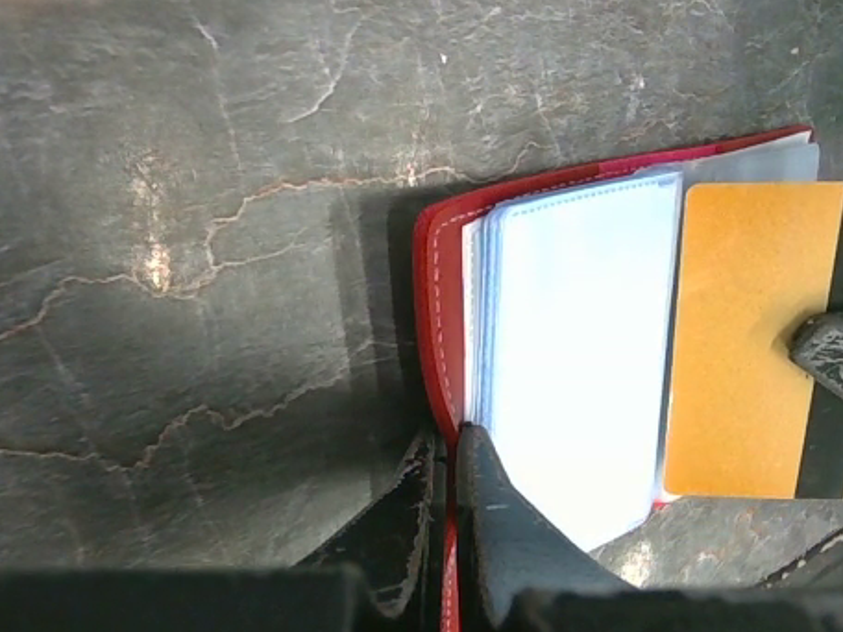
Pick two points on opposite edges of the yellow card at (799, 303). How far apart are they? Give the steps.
Physical size ≈ 8.2 cm
Opposite edges: (783, 497), (809, 184)
Size in pixels = √((809 - 783)² + (497 - 184)²) = 314 px
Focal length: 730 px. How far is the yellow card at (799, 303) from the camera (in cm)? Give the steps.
Depth = focal length × physical size / size in pixels = 730 × 8.2 / 314 = 19.1 cm
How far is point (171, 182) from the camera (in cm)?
10.5
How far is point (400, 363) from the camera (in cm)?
14.2
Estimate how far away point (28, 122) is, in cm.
9.2
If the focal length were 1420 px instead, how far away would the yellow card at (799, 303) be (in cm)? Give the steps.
Depth = focal length × physical size / size in pixels = 1420 × 8.2 / 314 = 37.1 cm
